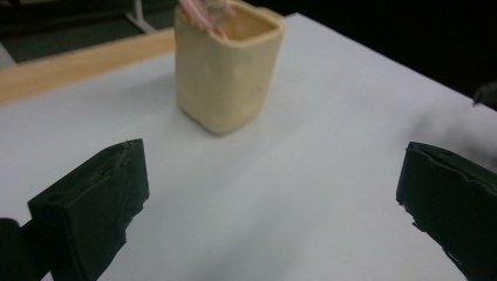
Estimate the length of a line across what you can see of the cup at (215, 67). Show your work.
True span: about 9.6 cm
Opposite edges: (176, 67), (273, 67)
Span in pixels = 273 - 176 = 97 px
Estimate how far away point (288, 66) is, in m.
0.41
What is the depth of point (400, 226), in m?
0.24
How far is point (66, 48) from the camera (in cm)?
133.2
